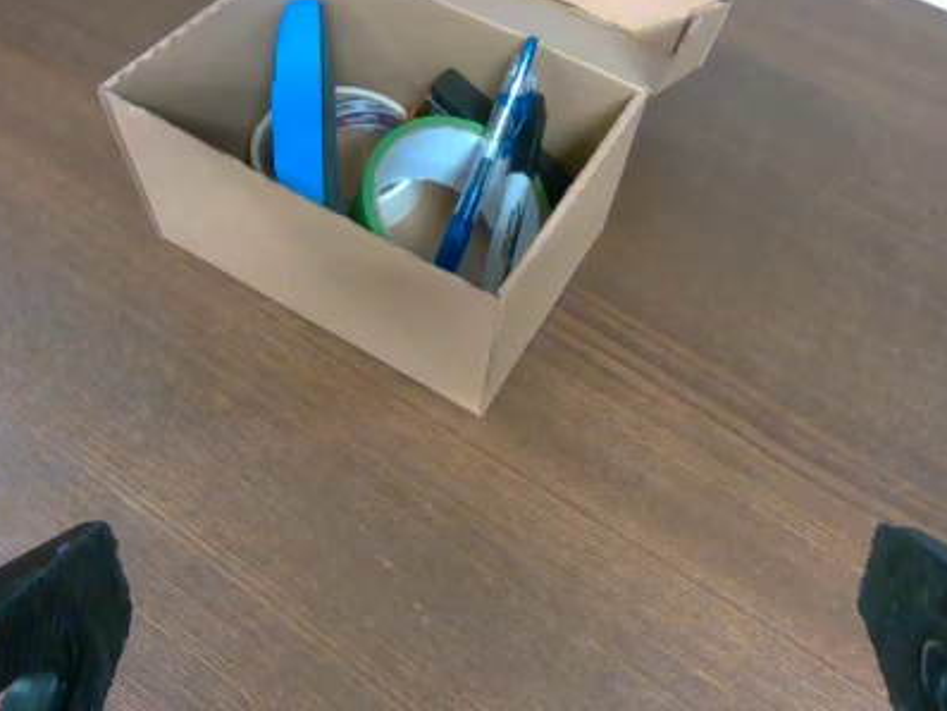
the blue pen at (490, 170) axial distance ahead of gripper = 27 cm
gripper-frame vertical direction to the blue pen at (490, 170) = down
